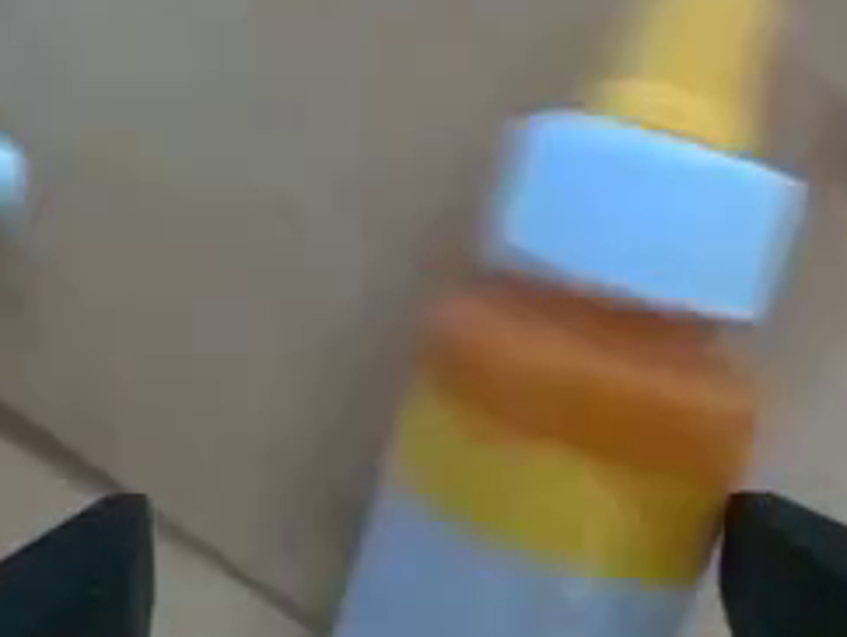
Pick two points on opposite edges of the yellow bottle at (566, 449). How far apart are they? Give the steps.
Actual span ~ 3.2 cm
Edge pixels: (406, 398), (726, 500)
Span in the image = sqrt((726 - 406)**2 + (500 - 398)**2) = 336 px
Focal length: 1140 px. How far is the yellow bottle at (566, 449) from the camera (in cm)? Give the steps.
Distance from the camera = focal length * actual span / span in the image = 1140 * 3.2 / 336 = 10.9 cm
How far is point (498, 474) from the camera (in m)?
0.106
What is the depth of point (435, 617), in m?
0.110
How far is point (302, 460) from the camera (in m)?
0.135
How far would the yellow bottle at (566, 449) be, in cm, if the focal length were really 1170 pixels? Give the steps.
Distance from the camera = focal length * actual span / span in the image = 1170 * 3.2 / 336 = 11.1 cm
